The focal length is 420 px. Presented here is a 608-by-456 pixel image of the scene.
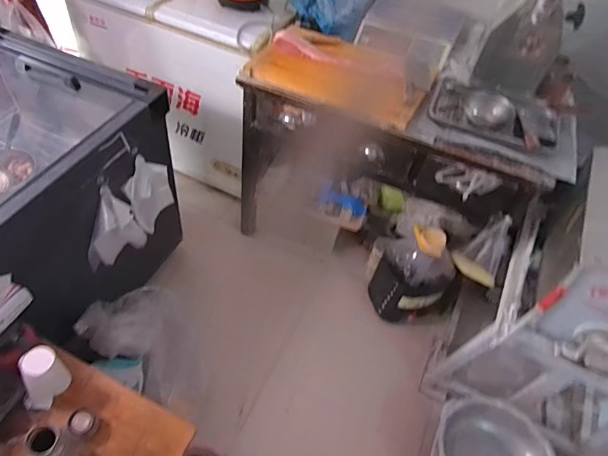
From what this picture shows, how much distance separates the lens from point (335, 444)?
157.3 centimetres

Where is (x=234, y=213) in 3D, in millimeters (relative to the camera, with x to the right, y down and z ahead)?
(-381, -74, 2262)

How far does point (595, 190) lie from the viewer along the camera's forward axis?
136.8 centimetres

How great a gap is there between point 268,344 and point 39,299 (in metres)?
0.92

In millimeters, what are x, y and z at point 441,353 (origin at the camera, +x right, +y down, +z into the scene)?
(593, 553, 1898)

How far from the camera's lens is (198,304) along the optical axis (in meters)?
1.71

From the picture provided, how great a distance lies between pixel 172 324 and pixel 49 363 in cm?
61.3

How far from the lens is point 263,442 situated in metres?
1.54

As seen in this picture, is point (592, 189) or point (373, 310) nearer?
point (592, 189)

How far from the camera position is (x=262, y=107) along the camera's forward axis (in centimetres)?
164.2

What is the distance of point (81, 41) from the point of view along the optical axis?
2.13 metres

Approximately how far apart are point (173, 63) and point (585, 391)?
2.52 metres

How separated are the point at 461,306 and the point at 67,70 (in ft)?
6.25

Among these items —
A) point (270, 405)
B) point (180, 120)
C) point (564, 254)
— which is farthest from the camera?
point (180, 120)

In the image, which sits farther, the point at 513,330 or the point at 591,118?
the point at 591,118

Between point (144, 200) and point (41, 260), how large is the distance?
0.43 meters

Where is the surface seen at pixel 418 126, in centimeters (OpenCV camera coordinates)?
(36.4, -32.5, 145.8)

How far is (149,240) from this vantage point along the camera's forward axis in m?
1.57

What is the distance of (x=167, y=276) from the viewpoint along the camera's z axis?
1.86 meters

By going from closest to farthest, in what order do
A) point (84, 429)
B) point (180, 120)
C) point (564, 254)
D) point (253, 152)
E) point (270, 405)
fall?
point (84, 429) < point (564, 254) < point (270, 405) < point (253, 152) < point (180, 120)

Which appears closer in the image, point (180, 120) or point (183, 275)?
point (183, 275)

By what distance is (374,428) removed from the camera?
163.2 centimetres

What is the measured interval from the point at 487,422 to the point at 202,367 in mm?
1013
